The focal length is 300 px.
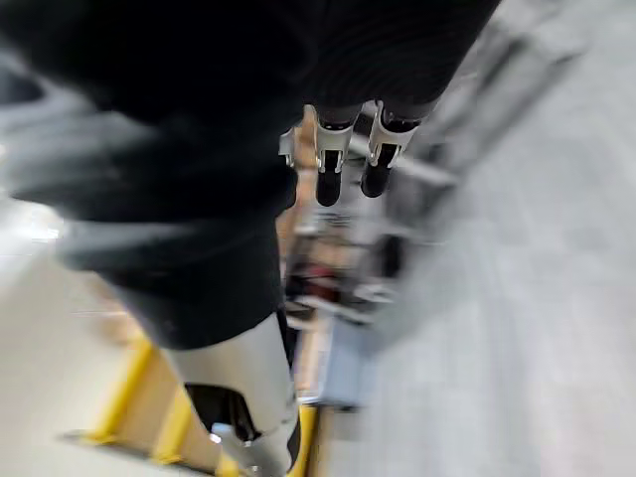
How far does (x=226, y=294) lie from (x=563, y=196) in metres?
1.121

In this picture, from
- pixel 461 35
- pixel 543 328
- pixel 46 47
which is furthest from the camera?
pixel 543 328

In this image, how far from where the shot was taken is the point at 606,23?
873 mm

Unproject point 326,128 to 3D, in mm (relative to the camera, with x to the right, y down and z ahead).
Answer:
(7, -53, 131)

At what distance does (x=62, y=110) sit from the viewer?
0.152 ft

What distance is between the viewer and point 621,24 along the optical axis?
83.0cm

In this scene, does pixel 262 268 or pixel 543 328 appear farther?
pixel 543 328

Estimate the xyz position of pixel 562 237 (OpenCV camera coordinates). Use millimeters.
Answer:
(713, -40, 843)

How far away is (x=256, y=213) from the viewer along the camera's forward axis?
6.1cm

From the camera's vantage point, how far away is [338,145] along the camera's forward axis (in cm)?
14.3

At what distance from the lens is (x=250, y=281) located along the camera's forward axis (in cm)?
6.8

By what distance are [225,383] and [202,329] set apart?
16 millimetres

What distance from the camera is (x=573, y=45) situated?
0.969m

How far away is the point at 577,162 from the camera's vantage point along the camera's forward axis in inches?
33.97

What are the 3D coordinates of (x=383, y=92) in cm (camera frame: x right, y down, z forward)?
(1.8, -3.9, 7.5)

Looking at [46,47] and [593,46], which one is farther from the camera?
[593,46]

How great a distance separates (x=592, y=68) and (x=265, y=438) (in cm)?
133.3

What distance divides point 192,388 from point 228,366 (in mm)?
10

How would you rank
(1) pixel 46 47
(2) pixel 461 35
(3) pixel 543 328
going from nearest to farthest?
(1) pixel 46 47 < (2) pixel 461 35 < (3) pixel 543 328

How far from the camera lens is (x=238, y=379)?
2.89 inches

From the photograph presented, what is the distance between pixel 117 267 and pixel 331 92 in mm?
62

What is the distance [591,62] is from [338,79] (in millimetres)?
1303
